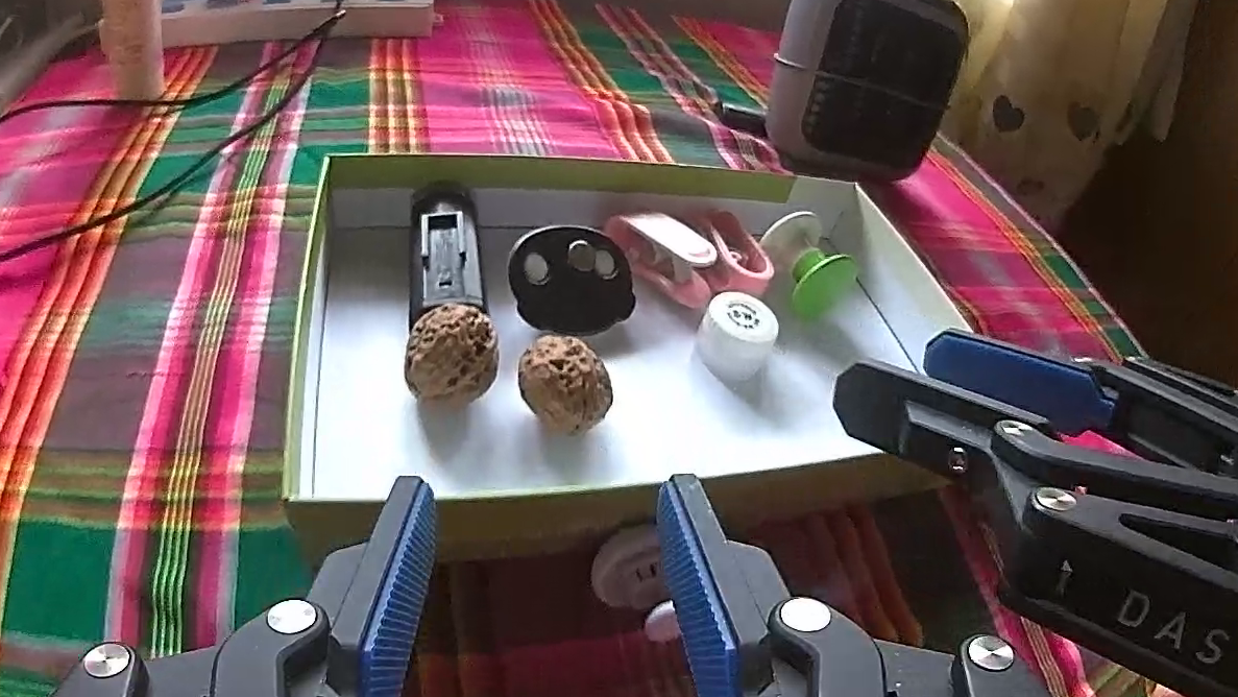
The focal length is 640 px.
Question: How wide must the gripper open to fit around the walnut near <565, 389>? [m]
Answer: The span of the walnut near <565, 389> from edge to edge is 0.025 meters.

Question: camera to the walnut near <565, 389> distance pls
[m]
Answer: The walnut near <565, 389> lies at roughly 0.180 meters from the camera.

